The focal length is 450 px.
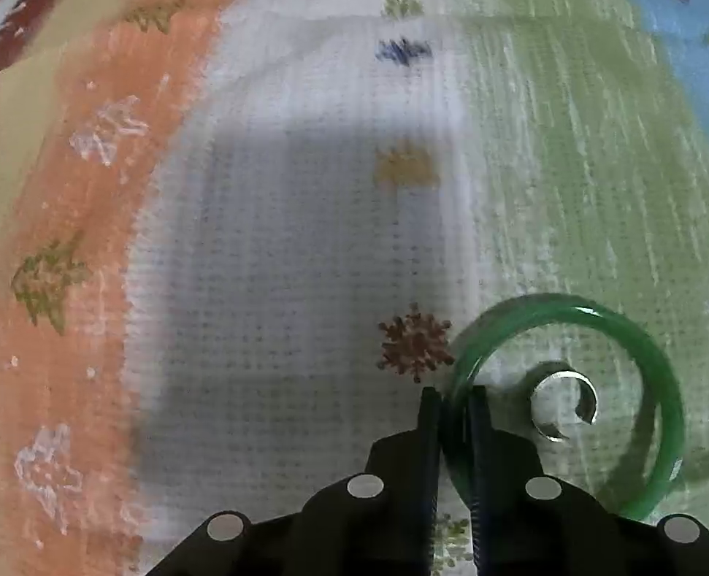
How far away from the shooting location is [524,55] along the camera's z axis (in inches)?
6.59

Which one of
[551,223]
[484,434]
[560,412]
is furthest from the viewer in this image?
[551,223]

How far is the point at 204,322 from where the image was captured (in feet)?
0.44

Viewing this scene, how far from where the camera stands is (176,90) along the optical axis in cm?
17.3

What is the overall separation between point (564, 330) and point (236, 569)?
111mm

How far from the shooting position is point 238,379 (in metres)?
0.13

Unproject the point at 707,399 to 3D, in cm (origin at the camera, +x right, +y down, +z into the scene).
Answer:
(11.4, 3.8, 11.1)

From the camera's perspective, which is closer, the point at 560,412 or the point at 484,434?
the point at 484,434

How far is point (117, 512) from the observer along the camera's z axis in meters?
0.12

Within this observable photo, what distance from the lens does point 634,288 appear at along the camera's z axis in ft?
0.42

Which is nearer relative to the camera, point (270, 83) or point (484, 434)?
point (484, 434)

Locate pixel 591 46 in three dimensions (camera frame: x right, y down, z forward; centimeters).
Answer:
(10.6, -11.7, 16.9)

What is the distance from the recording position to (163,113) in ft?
0.55

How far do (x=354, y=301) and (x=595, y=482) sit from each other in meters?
0.09

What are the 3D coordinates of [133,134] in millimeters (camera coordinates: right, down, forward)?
(-96, -63, 166)

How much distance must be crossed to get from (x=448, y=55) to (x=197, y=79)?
109mm

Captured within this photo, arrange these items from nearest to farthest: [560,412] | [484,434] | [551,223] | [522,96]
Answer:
1. [484,434]
2. [560,412]
3. [551,223]
4. [522,96]

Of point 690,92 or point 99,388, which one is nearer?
point 99,388

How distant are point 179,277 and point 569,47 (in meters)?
0.19

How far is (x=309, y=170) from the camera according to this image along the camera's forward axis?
0.15 m

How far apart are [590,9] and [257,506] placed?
0.27 m

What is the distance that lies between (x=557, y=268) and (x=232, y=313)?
0.10 m

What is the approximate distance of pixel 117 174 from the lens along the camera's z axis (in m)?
0.16
